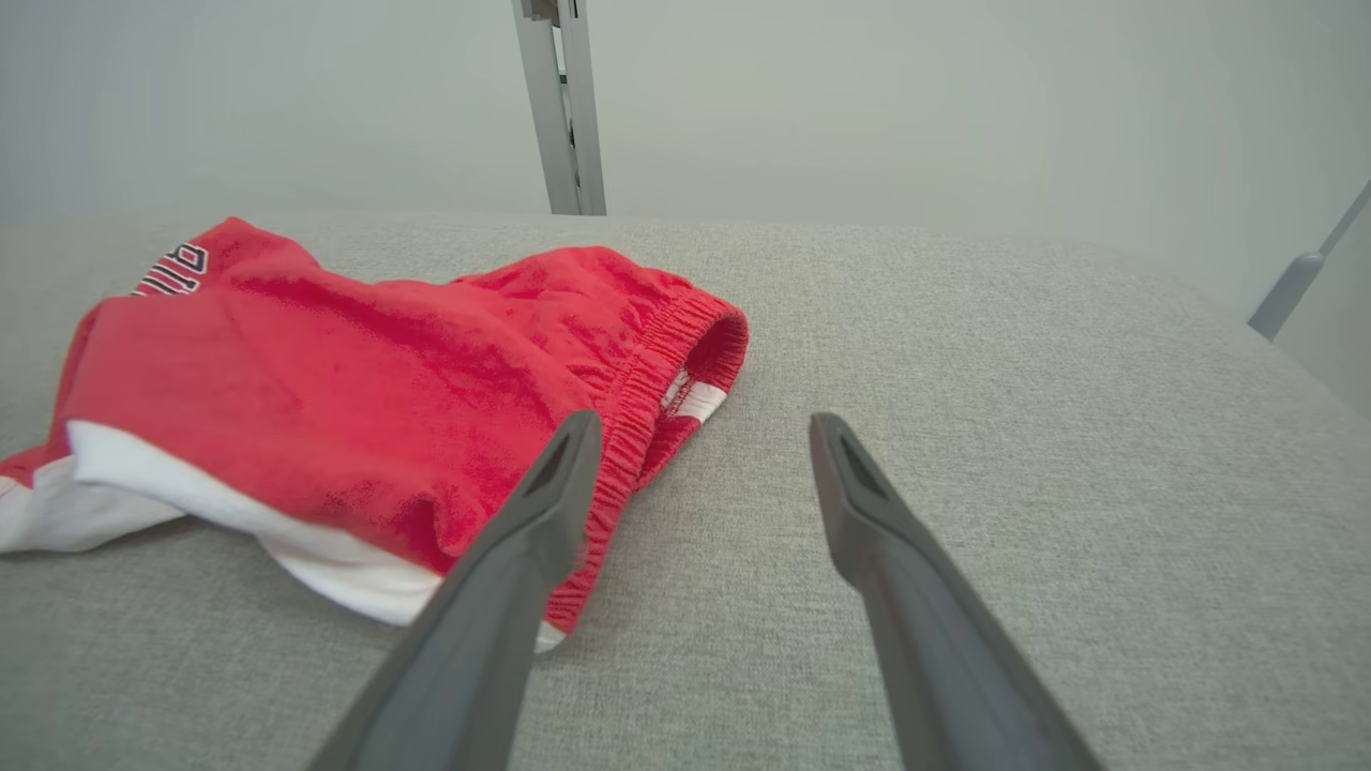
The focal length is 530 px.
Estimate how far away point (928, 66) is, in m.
0.552
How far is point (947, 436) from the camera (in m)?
0.211
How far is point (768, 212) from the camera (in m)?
0.666
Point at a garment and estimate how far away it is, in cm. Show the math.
Position in the image: (297, 403)
Endpoints: (341, 602), (393, 280)
Size in pixels = √((393 - 341)² + (602 - 280)²) = 326 px
True size ≈ 10.6 cm
Depth = focal length × true size / size in pixels = 530 × 10.6 / 326 = 17.2 cm
